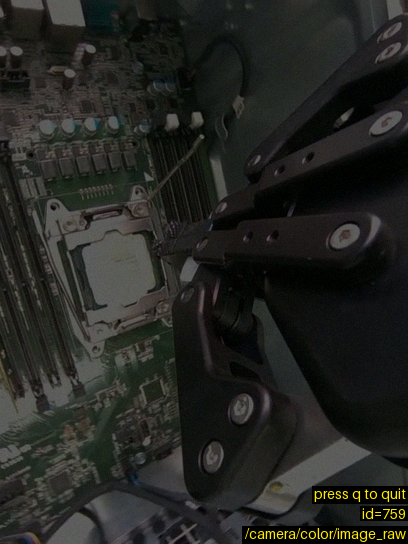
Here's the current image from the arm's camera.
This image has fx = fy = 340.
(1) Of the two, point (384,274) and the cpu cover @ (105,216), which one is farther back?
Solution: cpu cover @ (105,216)
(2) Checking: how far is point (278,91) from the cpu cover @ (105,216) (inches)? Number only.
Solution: 5.0
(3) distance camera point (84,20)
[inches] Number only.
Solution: 8.0
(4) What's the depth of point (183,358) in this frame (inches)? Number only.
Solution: 3.9
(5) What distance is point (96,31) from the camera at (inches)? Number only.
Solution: 8.3
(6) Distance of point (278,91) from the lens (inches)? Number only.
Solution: 7.6
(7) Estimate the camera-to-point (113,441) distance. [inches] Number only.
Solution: 9.0
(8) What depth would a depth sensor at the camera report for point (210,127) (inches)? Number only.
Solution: 9.8
